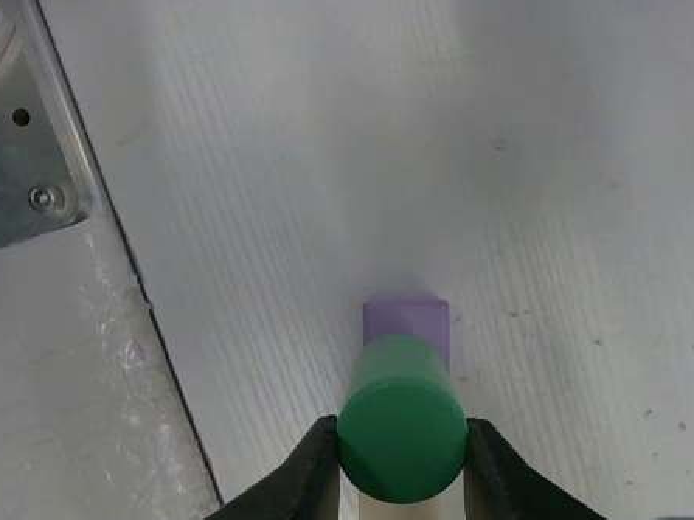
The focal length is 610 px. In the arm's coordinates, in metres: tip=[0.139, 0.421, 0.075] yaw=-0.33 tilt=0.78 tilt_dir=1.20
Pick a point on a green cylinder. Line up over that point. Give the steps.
Green cylinder: at (402, 422)
Where the gripper would land: (407, 416)
Gap right in the image ≈ -0.002 m
Gap up in the image ≈ 0.002 m
Image right, in the arm's axes = (cos(yaw), sin(yaw)) = (cos(-0.33), sin(-0.33)) = (0.946, -0.324)
Image up, in the arm's axes = (-sin(yaw), cos(yaw)) = (0.324, 0.946)
Move = gap right · image right + gap up · image up = -0.002 · (0.946, -0.324) + 0.002 · (0.324, 0.946) = (-0.001, 0.003) m
Target = tip + move = (0.139, 0.421) + (-0.001, 0.003) = (0.138, 0.424) m
Distance to move = √((-0.001)² + 0.003²) = 0.003 m
Already lined up (within 0.02 m)? 0.003 < 0.02, so yes
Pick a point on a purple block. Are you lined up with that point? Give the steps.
Purple block: at (419, 317)
Where the gripper would land: (407, 416)
Gap right in the image ≈ 0.006 m
Gap up in the image ≈ 0.021 m
Image right, in the arm's axes = (cos(yaw), sin(yaw)) = (cos(-0.33), sin(-0.33)) = (0.946, -0.324)
Image up, in the arm's axes = (-sin(yaw), cos(yaw)) = (0.324, 0.946)
Move = gap right · image right + gap up · image up = 0.006 · (0.946, -0.324) + 0.021 · (0.324, 0.946) = (0.012, 0.018) m
Target = tip + move = (0.139, 0.421) + (0.012, 0.018) = (0.151, 0.439) m
Distance to move = √(0.012² + 0.018²) = 0.022 m
Lined up (within 0.02 m)? 0.022 ≥ 0.02, so no
